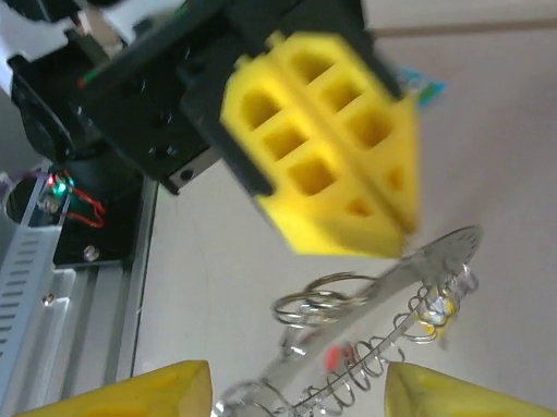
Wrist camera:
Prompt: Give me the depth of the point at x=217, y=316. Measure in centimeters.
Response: It's about 34.8 cm away.

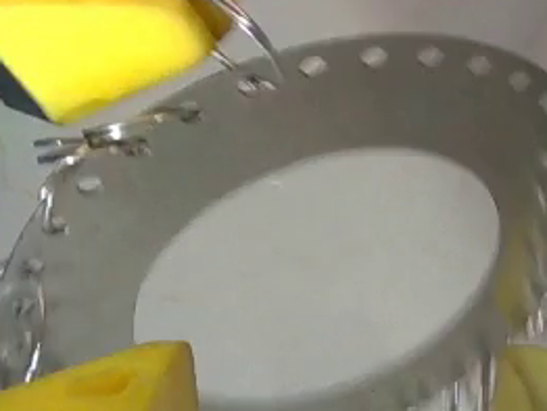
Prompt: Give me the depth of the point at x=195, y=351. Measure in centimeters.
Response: It's about 35.6 cm away.

